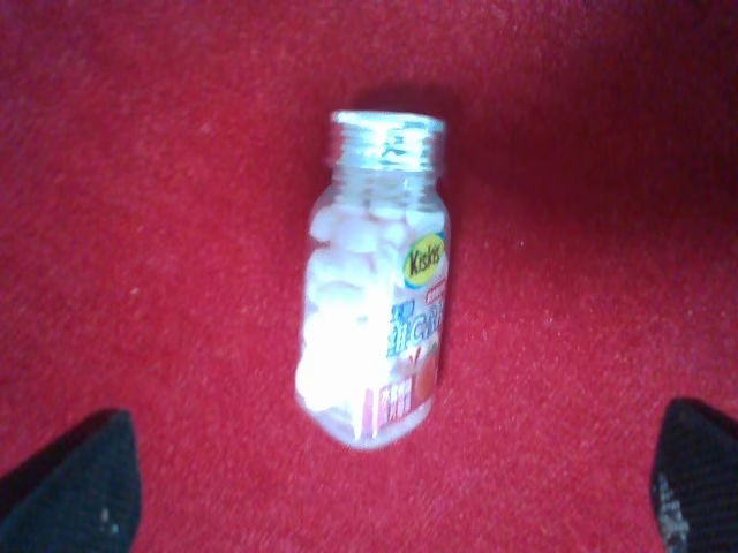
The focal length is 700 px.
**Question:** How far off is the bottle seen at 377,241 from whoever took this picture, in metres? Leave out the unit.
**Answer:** 0.176

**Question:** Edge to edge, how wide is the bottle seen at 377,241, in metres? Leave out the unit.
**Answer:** 0.040

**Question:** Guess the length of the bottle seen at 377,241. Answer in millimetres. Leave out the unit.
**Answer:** 86

